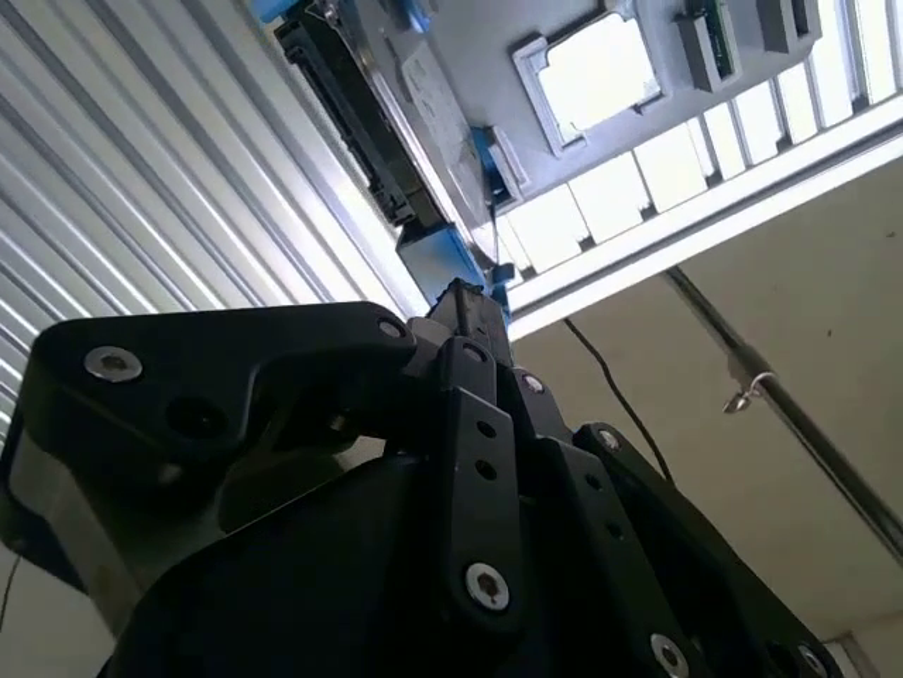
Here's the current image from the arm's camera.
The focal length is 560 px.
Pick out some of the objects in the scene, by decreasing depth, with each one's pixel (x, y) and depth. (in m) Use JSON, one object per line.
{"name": "metal pole", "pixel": [886, 526], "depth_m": 0.321}
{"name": "corrugated metal panel", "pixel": [158, 156], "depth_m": 0.307}

